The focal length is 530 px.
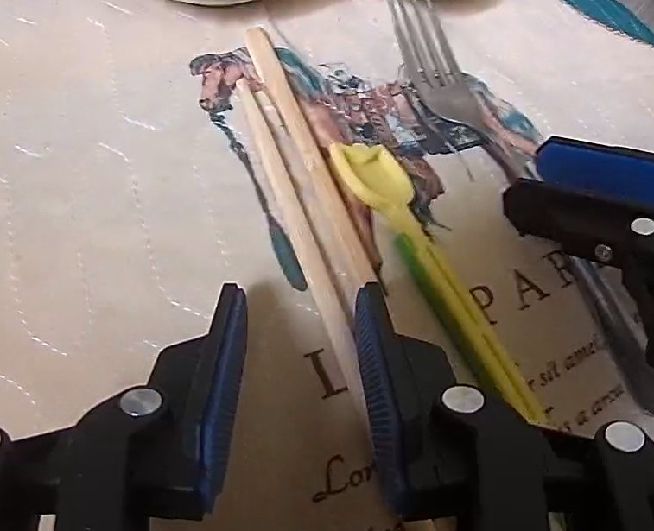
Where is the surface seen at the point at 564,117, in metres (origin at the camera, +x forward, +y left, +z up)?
(0.195, -0.098, 0.056)

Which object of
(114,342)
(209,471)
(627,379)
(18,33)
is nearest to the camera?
(209,471)

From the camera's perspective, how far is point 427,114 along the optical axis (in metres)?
0.182

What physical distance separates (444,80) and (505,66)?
35 millimetres

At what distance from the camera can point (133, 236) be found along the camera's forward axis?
0.137 meters

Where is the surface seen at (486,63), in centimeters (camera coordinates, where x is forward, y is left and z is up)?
(20.4, -6.8, 8.2)

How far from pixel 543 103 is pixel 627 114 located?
0.050 meters

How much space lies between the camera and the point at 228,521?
0.107 meters

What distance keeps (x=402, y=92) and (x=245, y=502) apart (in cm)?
14.6

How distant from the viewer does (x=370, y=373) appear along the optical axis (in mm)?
97

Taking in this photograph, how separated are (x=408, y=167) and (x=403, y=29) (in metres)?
0.077

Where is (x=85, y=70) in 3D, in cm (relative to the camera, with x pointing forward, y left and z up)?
(16.2, 8.4, 6.6)

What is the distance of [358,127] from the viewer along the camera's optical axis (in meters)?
0.173

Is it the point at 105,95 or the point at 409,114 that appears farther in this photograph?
the point at 409,114

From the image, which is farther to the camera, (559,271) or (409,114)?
(409,114)

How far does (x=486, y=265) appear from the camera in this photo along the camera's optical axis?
0.505 feet

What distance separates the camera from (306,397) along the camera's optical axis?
125mm

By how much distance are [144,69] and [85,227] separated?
2.63 inches

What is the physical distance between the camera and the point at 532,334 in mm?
145

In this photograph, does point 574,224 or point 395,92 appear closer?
point 574,224

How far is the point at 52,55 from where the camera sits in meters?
0.162

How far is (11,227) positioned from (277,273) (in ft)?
0.248

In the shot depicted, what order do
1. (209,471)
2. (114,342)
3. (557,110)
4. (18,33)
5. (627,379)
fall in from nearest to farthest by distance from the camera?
1. (209,471)
2. (114,342)
3. (627,379)
4. (18,33)
5. (557,110)
